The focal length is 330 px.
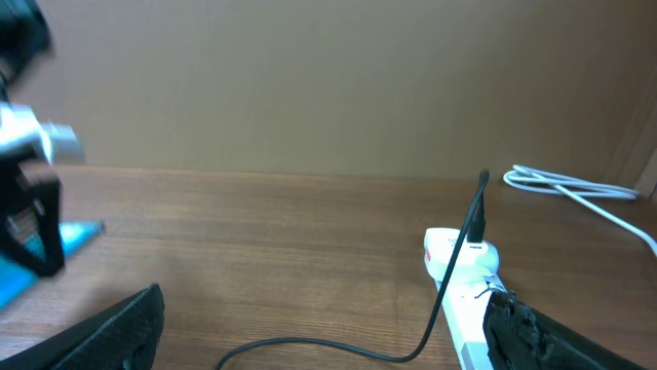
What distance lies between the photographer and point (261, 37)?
0.55 metres

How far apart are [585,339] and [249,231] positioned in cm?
42.9

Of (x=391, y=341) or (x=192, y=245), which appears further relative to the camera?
(x=192, y=245)

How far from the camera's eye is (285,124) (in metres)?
0.61

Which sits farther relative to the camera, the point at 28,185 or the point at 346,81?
the point at 346,81

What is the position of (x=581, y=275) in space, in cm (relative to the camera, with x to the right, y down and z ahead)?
(30.5, 11.0, 39.3)

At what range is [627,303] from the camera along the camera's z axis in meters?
0.35

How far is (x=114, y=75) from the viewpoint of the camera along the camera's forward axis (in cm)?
58.7

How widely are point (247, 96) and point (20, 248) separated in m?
0.42

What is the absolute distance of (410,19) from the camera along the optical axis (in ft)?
1.72

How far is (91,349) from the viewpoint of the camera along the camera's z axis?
2.61 inches

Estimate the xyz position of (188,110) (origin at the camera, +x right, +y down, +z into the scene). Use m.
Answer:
(-0.251, -0.134, 0.608)

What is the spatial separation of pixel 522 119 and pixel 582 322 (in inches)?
14.52

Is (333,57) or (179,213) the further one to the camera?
(333,57)

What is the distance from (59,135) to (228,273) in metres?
0.21

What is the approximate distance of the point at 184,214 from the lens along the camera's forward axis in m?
0.50

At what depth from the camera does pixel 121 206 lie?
0.52 m
